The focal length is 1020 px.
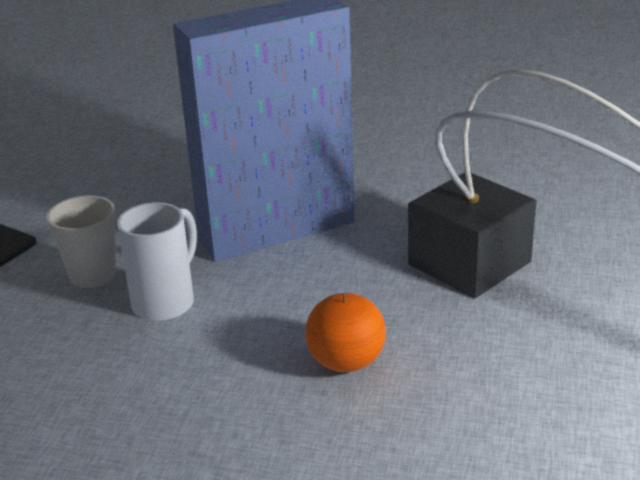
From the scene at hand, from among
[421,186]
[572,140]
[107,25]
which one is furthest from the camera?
[107,25]

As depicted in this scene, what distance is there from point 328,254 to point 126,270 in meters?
0.249

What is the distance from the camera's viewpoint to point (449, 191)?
3.834 feet

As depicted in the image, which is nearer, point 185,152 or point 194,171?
point 194,171

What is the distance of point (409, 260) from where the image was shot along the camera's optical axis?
1193 mm

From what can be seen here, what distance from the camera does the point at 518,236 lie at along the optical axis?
115.0 cm

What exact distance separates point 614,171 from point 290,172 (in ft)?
1.509

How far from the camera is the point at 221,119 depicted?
1.134m

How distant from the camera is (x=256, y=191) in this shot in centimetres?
119.9

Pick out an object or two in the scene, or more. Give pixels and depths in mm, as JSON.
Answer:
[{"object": "mug", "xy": [158, 259], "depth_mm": 1086}, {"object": "cup", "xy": [85, 243], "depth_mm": 1145}]

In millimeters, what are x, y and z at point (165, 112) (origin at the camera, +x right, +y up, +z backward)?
(-240, 198, -1589)

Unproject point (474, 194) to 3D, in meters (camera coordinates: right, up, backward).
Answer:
(0.174, 0.051, -1.151)

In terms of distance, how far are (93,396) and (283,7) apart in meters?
0.472

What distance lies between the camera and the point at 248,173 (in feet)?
3.881

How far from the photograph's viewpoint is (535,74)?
1.015 meters

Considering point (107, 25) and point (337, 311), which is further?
point (107, 25)

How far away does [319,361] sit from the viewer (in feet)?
3.346

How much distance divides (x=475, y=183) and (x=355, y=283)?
0.593 ft
